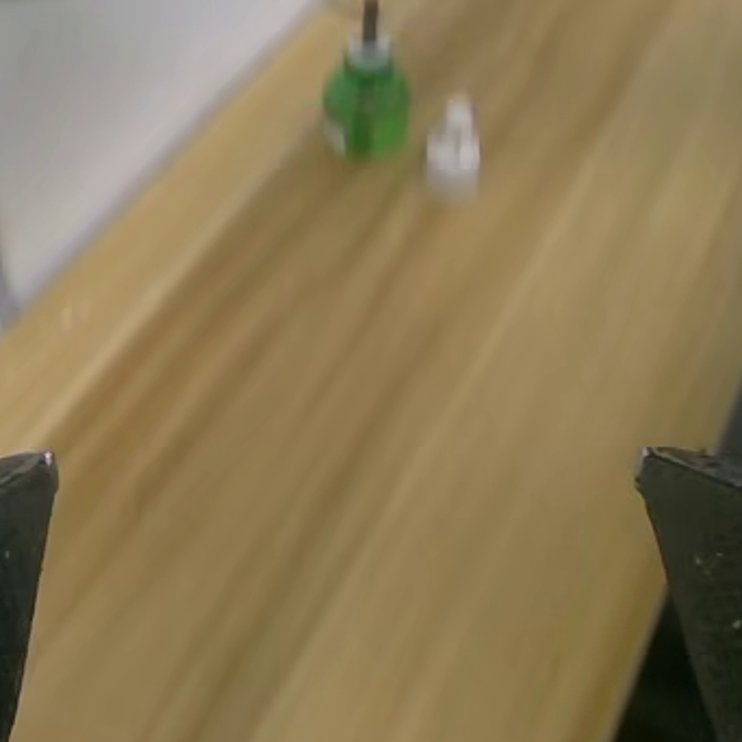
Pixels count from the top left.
Prompt: Say the depth of the small white cap seen at (452, 146). Measure in m.
Response: 0.445 m

Prompt: the small white cap seen at (452, 146), width
Measure in m.
Response: 0.028 m

